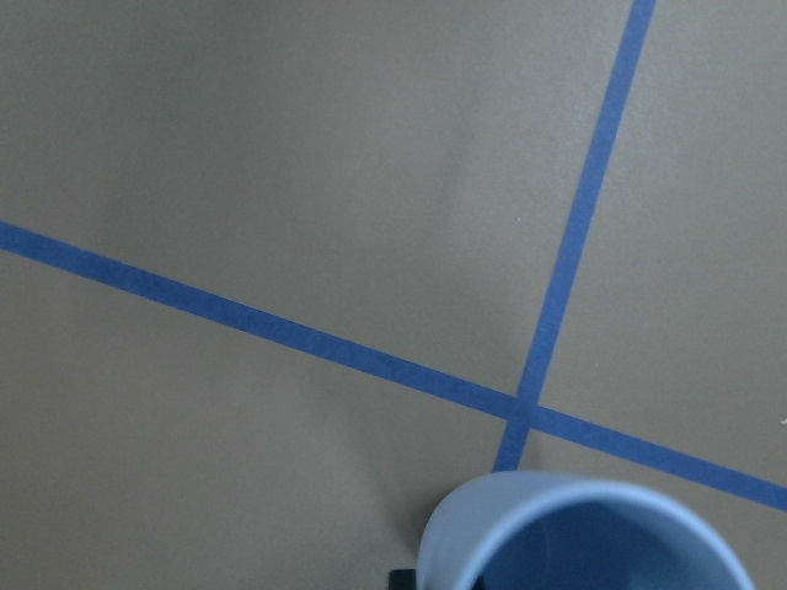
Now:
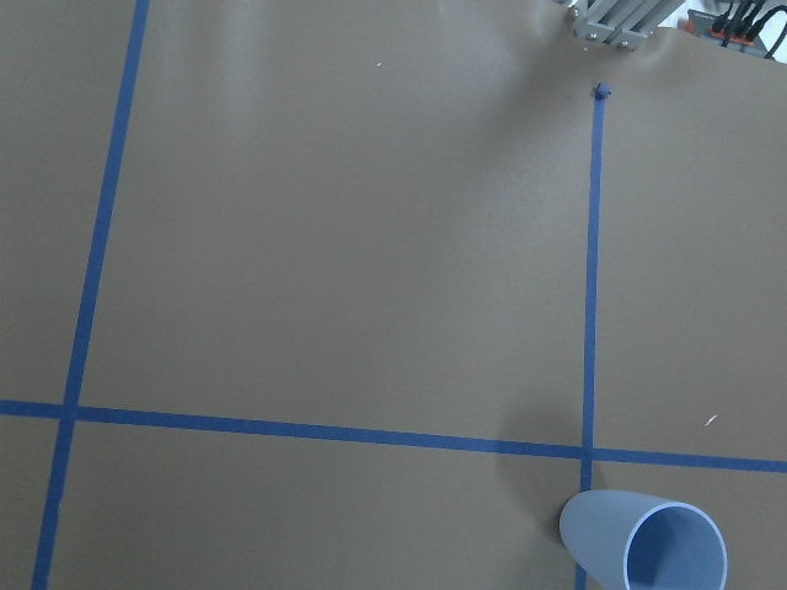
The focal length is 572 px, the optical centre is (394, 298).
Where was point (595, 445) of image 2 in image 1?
[543, 402]
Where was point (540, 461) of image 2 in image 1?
[422, 401]
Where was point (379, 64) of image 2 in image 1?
out of view
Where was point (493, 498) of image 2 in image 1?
[307, 444]
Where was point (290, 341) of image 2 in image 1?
out of view
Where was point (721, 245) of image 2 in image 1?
out of view
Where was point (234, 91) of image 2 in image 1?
out of view
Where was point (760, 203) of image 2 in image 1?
out of view
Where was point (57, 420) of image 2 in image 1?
out of view
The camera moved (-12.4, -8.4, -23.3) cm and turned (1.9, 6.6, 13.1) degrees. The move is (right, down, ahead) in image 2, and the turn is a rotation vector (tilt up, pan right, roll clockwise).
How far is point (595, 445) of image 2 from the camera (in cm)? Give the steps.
In image 1: (543, 402)
Lens distortion: small
With the camera's turn undone = (543, 402) rotated by (-1.9, -6.6, -13.1) degrees = (497, 390)
Shift in x = 497 - 595 = -98 px
Pixels from centre = 497 - 394 = 103 px
Depth = (focal length * move right - pixels from centre * move ahead) / shift = (572 * (-12.4) - 103 * (-23.3)) / (-98) = (-7092.8 - (-2399.9)) / (-98) = -4692.9 / (-98) = 47.9 cm
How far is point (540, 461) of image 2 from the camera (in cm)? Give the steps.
In image 1: (422, 401)
Lens distortion: small
With the camera's turn undone = (422, 401) rotated by (-1.9, -6.6, -13.1) degrees = (382, 419)
Shift in x = 382 - 540 = -158 px
Pixels from centre = 382 - 394 = -12 px
Depth = (focal length * move right - pixels from centre * move ahead) / shift = (572 * (-12.4) - (-12) * (-23.3)) / (-158) = (-7092.8 - 279.6) / (-158) = -7372.4 / (-158) = 46.7 cm
